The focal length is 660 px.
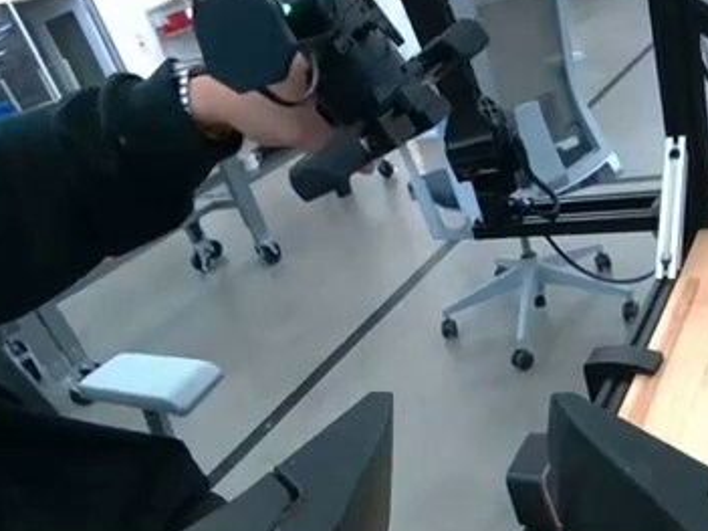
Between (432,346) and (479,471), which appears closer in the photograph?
(479,471)

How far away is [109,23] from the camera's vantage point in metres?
5.30

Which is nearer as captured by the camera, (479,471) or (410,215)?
(479,471)

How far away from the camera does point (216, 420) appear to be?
2.43 meters

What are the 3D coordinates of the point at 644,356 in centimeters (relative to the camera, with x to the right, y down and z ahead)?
(24.3, 7.6, 52.5)

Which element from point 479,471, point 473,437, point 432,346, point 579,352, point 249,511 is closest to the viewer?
point 249,511

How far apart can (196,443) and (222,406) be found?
206 mm

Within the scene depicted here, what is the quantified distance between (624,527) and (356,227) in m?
3.83

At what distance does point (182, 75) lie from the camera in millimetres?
409

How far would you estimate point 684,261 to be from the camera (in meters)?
0.65

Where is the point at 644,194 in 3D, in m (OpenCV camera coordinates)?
(0.346, -0.084, 0.758)

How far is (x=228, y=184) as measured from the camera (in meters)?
3.70

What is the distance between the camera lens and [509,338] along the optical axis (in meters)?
2.23

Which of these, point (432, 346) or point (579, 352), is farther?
point (432, 346)

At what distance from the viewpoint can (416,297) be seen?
279.2 cm

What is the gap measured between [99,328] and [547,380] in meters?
2.68

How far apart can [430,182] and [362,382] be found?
29.27 inches

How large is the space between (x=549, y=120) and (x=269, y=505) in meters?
2.06

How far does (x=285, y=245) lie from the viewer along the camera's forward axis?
3.99 meters

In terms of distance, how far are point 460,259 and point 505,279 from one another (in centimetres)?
65.0

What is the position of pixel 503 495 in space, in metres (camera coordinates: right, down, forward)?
(0.378, 0.581, 1.593)

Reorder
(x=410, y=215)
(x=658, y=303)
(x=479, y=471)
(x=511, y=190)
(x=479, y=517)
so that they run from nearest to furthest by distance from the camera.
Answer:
(x=658, y=303) < (x=511, y=190) < (x=479, y=517) < (x=479, y=471) < (x=410, y=215)

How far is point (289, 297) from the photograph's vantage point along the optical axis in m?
3.25
